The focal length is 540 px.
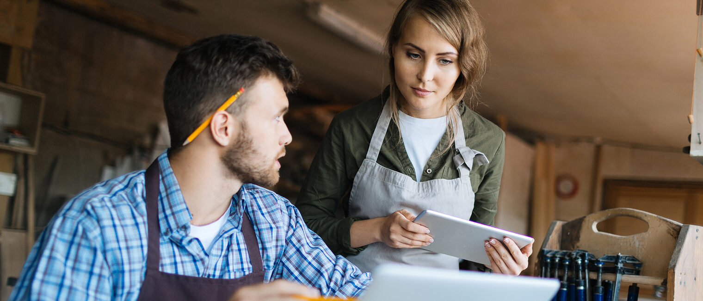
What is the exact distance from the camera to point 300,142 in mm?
6727

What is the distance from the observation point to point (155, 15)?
5.02 metres

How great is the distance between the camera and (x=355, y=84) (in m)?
6.42

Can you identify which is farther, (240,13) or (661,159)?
(661,159)

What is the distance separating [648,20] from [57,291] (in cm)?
358

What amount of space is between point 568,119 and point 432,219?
577 cm

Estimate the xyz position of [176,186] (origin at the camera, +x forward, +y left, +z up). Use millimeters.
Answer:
(1312, 423, -86)

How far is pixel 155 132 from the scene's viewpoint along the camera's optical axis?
5426mm

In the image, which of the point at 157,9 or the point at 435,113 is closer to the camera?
the point at 435,113

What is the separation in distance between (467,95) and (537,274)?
747 millimetres

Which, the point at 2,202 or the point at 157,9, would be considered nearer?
the point at 2,202

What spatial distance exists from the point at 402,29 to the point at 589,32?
2.48 meters

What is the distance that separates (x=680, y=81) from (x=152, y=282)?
4.66m

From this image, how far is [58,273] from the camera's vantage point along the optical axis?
1.06 m

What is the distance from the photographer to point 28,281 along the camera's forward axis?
1.06 meters

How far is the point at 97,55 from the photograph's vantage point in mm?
4918

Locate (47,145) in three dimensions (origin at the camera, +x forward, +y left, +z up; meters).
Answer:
(4.60, 2.57, 0.04)

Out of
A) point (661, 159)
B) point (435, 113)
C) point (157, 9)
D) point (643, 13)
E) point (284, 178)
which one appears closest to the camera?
point (435, 113)

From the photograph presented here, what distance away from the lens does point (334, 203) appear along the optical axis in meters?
2.06

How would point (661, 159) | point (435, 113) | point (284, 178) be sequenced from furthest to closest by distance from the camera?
point (661, 159) → point (284, 178) → point (435, 113)

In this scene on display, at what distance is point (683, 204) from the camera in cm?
750

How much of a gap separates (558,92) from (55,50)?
468 centimetres

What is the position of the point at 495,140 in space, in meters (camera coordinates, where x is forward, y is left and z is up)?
(2.07, -0.55, 0.04)
